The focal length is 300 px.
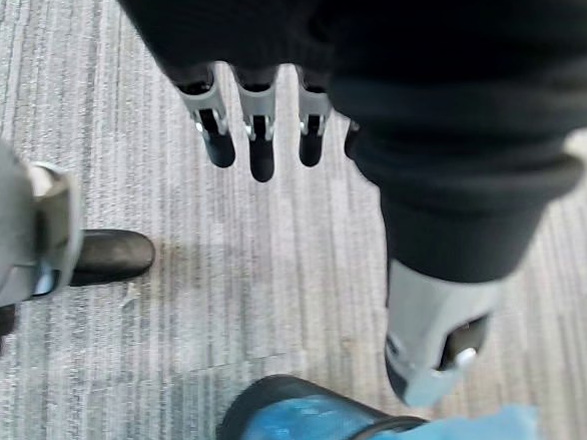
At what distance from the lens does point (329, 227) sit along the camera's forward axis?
0.540 metres

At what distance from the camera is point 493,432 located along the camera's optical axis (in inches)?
7.30

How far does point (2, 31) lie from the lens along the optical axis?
392 millimetres

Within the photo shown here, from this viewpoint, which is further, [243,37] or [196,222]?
[196,222]

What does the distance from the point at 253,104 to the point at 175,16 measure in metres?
0.079

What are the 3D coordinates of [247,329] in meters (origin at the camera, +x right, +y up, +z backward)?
(-0.066, -0.161, -0.442)

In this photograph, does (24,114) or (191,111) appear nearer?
(191,111)

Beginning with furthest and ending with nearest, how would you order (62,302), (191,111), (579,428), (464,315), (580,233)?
(580,233), (579,428), (62,302), (191,111), (464,315)

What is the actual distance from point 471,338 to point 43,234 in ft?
0.716

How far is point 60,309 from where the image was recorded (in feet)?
1.177

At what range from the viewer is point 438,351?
0.068 m

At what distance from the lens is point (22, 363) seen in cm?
33.4

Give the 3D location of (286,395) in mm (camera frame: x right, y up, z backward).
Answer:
(-7, -206, -353)

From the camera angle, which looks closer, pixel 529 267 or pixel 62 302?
pixel 62 302

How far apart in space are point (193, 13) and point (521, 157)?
2.58 inches

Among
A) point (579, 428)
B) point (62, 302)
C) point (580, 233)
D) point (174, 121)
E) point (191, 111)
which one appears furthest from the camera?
point (580, 233)

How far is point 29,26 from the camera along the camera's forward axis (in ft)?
1.331

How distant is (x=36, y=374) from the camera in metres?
0.337

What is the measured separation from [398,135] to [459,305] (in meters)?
0.036

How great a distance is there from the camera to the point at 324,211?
0.542 m

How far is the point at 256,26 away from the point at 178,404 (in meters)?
0.449

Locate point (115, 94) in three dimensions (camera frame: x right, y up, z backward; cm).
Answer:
(-24.8, 17.5, -43.3)

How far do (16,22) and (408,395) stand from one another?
0.591m
